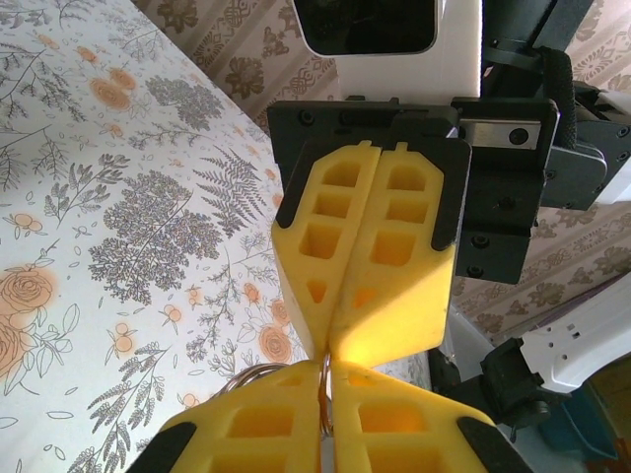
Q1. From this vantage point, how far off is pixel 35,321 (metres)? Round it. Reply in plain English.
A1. The camera is separated from pixel 35,321 by 0.23 metres.

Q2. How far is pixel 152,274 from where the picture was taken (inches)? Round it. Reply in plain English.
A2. The distance from the camera to pixel 152,274 is 12 inches.

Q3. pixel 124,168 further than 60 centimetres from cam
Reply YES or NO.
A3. NO.

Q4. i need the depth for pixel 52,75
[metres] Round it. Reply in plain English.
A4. The distance from the camera to pixel 52,75 is 0.35 metres.

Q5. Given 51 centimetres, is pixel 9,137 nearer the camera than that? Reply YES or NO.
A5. YES.

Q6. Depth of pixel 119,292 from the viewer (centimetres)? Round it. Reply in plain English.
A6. The range from the camera to pixel 119,292 is 28 centimetres.

